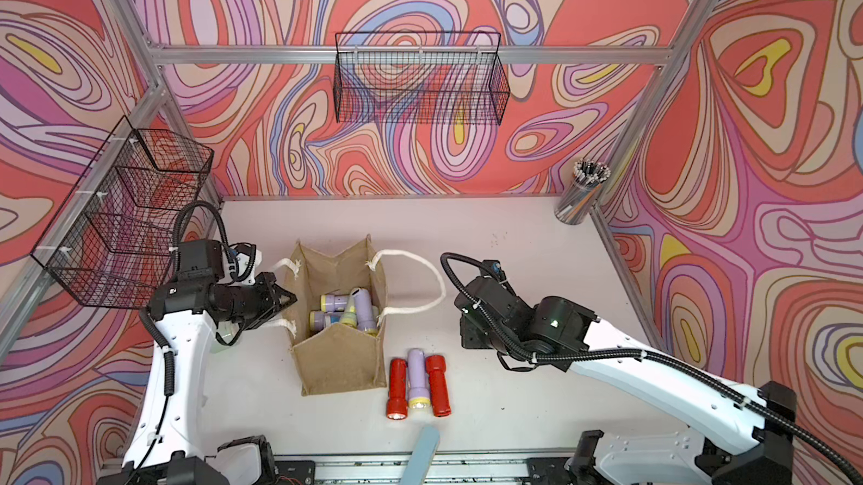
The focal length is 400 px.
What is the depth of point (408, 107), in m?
1.041
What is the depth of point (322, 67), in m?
0.957
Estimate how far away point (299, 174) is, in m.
1.199
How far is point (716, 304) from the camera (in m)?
0.809
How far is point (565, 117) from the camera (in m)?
1.049
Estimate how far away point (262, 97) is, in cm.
101.0
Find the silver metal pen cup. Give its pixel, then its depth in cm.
(573, 207), 111.5 cm
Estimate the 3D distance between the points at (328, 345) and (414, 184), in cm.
67.2
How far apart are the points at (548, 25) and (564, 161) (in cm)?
40.8
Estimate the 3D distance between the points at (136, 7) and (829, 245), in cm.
131.4
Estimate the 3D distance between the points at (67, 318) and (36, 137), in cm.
30.9
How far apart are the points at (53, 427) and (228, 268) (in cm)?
38.4
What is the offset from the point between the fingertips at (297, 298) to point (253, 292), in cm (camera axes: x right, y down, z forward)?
-5.1, -2.6, -9.8
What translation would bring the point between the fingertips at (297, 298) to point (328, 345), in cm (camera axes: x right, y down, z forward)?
6.8, 7.3, -5.9
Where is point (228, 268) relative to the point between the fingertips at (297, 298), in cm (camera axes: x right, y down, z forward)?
-10.4, -6.5, -7.1
